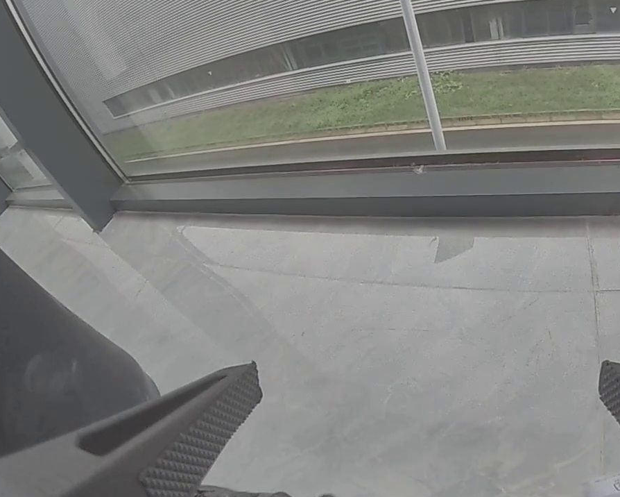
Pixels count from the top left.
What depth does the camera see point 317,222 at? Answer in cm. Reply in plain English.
From the viewpoint of this photo, point 317,222 is 63 centimeters away.
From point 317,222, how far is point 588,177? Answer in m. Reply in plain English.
The 3D distance between point 317,222 and point 588,177 comes to 0.44 meters.
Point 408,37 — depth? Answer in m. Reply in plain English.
Point 408,37 sits 0.41 meters from the camera.
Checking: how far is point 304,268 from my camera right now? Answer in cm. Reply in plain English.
The distance between the lens and point 304,268 is 58 centimeters.
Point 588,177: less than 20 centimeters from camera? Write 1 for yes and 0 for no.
0
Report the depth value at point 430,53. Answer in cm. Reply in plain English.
The camera sees point 430,53 at a depth of 41 centimeters.
